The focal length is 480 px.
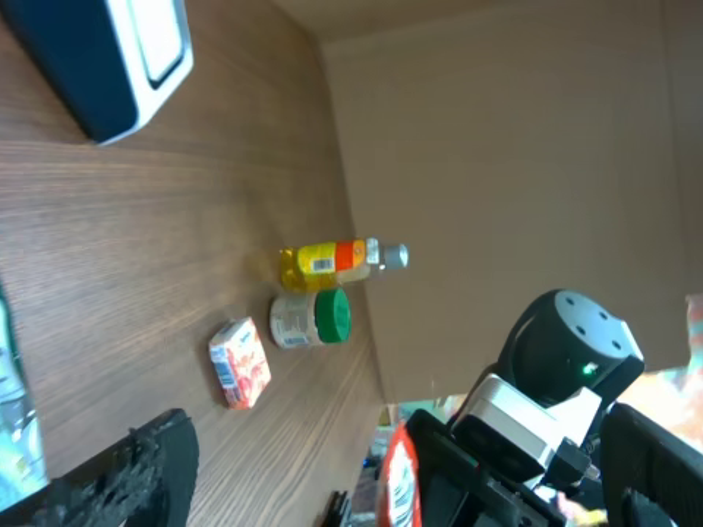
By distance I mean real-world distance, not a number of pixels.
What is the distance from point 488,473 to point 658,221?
0.830 meters

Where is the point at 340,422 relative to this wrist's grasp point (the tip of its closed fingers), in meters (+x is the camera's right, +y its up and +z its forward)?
(-0.024, -0.221, 0.672)

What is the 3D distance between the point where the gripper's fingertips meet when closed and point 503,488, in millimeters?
184

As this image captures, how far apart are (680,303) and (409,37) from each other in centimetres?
75.0

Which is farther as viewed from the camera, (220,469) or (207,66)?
(207,66)

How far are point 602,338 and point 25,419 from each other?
316 millimetres

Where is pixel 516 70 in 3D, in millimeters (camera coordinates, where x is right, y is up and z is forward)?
(309, 361, 862)

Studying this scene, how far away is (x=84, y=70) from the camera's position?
309mm

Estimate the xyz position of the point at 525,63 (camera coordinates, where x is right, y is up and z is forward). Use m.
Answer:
(0.324, 0.373, 0.856)

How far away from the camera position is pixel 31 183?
0.303 meters

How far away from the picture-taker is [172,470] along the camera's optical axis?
0.087m

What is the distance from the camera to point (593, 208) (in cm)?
87.8

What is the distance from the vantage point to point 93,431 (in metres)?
0.319

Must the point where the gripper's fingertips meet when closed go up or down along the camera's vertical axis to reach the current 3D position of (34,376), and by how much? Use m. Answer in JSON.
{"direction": "down", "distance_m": 0.031}

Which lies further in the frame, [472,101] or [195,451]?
[472,101]

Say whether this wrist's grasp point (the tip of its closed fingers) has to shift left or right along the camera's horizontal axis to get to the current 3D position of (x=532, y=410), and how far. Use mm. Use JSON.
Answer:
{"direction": "right", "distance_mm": 71}

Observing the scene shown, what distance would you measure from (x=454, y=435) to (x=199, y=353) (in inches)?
10.94

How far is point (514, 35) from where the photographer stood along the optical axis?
2.796 ft

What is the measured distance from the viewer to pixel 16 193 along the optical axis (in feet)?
0.960

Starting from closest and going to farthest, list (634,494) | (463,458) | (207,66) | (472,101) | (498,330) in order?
(634,494), (463,458), (207,66), (472,101), (498,330)

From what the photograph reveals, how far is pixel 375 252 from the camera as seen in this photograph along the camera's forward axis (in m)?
0.604

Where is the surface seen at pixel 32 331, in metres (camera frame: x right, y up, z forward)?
(-0.181, -0.039, 0.290)

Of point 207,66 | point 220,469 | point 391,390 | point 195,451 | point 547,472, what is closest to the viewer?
point 195,451

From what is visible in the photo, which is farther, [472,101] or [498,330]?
[498,330]

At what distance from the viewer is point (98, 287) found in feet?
1.117

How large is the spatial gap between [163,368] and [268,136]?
363 mm

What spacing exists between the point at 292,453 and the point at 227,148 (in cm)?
36.5
